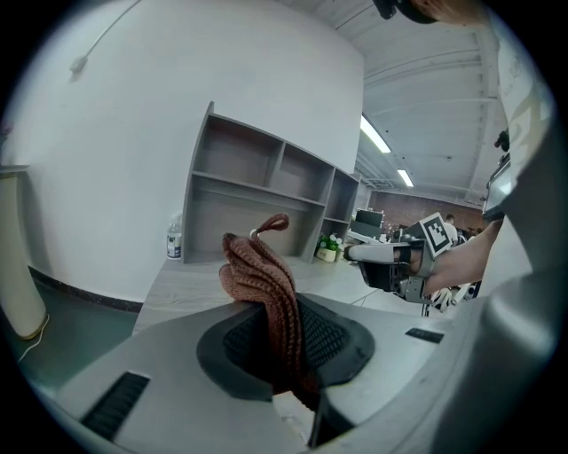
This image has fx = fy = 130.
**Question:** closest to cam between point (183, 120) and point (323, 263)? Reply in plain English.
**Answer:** point (183, 120)

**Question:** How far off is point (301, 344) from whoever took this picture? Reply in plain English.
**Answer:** 8.5 cm, roughly.

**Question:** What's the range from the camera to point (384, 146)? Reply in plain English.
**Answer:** It's roughly 193.5 cm from the lens.

